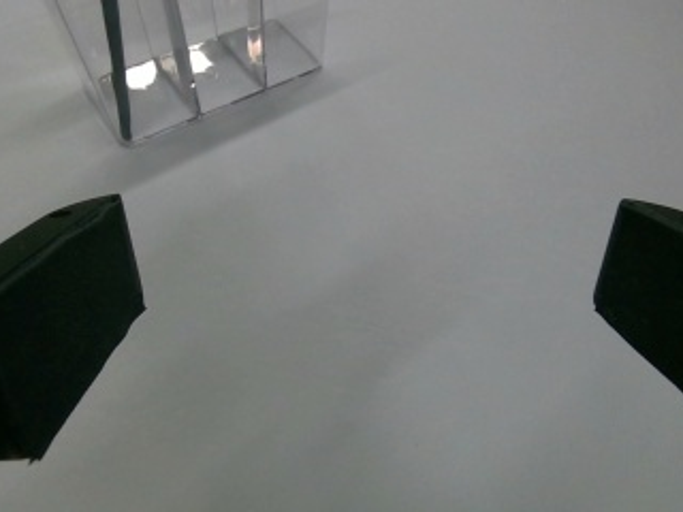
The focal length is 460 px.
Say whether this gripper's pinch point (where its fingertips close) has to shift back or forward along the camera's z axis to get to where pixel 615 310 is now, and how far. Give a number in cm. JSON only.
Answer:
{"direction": "back", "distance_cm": 2.2}

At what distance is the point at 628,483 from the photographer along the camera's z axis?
6.84 inches

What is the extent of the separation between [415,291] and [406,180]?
0.212ft

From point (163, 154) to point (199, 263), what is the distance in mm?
69

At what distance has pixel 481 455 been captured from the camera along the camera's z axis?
175 mm

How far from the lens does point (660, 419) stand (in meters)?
0.188

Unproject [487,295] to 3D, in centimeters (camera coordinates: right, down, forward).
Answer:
(6.7, 1.8, 21.1)

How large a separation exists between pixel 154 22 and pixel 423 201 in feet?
0.480

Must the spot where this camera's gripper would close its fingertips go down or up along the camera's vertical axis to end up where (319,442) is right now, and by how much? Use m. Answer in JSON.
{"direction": "down", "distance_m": 0.074}

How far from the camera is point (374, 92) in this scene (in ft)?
0.902

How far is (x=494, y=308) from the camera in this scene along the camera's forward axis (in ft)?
0.683

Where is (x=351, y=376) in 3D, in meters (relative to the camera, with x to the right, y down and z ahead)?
(0.004, 0.049, 0.187)

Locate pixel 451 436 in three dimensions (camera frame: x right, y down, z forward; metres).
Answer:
(0.042, 0.069, 0.178)

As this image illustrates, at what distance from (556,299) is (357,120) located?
141 mm

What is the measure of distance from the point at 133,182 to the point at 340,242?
106 mm

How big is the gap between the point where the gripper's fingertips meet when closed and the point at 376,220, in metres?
0.121

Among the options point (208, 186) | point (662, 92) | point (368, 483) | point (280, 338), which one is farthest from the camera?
point (662, 92)

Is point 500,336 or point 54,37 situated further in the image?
point 54,37

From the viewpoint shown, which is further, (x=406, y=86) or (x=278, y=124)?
(x=406, y=86)

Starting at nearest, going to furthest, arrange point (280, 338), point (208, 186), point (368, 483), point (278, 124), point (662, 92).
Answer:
1. point (368, 483)
2. point (280, 338)
3. point (208, 186)
4. point (278, 124)
5. point (662, 92)

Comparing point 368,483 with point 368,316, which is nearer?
point 368,483

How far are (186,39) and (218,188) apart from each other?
69mm

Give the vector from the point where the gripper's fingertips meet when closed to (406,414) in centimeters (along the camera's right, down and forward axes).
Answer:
(2.1, 6.7, 7.3)

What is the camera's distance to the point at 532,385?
191mm

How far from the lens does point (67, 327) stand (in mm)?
68

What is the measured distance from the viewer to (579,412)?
187mm

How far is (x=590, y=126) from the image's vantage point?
0.906 ft
